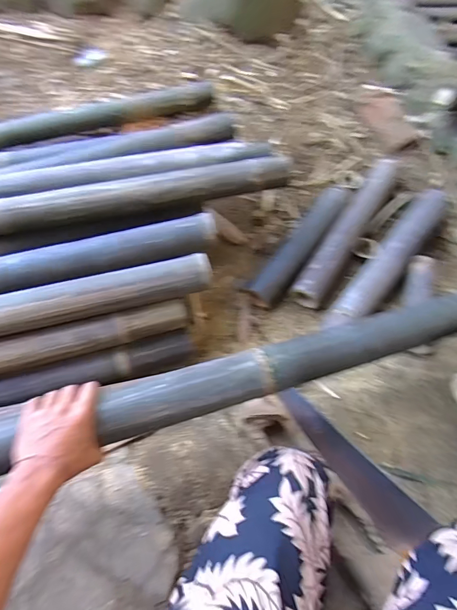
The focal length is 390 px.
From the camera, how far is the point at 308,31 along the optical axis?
4.322ft

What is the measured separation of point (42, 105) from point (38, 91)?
46 mm

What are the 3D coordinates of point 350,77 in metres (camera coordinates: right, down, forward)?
(0.402, -0.749, 1.289)

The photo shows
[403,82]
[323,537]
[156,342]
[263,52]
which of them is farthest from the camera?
[263,52]

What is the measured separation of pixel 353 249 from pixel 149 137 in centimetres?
60.9

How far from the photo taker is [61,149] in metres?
1.027

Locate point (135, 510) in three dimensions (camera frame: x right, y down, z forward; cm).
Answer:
(-16.7, 36.7, 69.8)

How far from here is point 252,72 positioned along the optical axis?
1244 millimetres

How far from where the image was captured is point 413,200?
101.6 cm

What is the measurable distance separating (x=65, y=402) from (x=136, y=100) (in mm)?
1011

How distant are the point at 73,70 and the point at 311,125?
2.522ft

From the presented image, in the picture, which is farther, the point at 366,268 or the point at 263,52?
the point at 263,52

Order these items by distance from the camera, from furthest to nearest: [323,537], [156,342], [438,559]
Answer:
[156,342] > [323,537] > [438,559]

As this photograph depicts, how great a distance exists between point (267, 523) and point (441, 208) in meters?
0.832

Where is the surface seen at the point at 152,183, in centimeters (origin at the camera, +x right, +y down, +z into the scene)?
(-16.2, -25.7, 83.0)

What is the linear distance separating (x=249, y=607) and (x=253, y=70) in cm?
135.0

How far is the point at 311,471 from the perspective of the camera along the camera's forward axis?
1.799 feet

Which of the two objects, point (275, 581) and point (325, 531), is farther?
point (325, 531)

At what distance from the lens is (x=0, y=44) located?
126.5 cm

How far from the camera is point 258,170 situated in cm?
82.4

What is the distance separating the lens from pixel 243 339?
2.980ft

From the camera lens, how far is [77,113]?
1.176 meters
